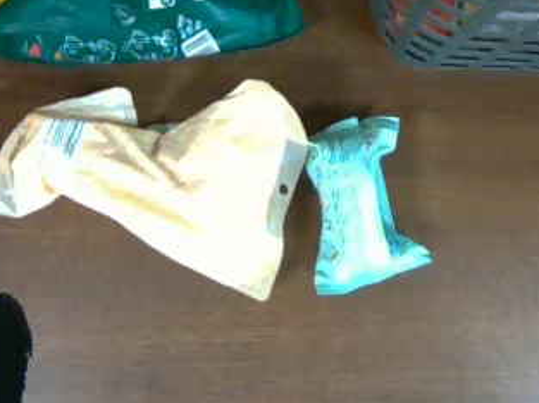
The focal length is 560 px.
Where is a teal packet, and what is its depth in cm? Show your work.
Position in the image: (367, 254)
Edge pixels: (338, 123), (375, 280)
Apparent size = √((375 - 338)² + (280 - 123)²) = 161 px
Real size ≈ 11.2 cm
Depth = focal length × real size / apparent size = 560 × 11.2 / 161 = 39.0 cm
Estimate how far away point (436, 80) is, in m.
0.449
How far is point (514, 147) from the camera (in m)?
0.444
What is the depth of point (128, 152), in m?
0.385
